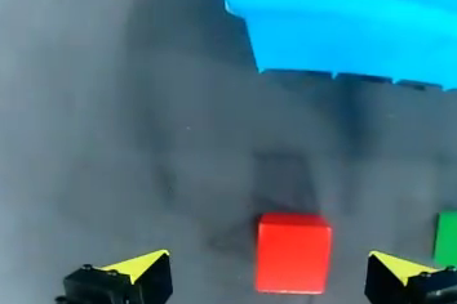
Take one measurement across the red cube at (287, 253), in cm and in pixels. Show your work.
True size: about 3.0 cm
Edges: (254, 251), (329, 256)
Size in the image = sqrt((329 - 254)^2 + (256 - 251)^2) = 75 px
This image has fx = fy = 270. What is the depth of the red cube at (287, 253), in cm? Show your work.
Depth = focal length * true size / size in the image = 270 * 3.0 / 75 = 10.8 cm
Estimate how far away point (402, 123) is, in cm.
13.1
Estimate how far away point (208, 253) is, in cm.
13.1
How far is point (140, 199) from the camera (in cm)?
13.4
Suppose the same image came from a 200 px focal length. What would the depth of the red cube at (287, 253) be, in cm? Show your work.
Depth = focal length * true size / size in the image = 200 * 3.0 / 75 = 8.0 cm
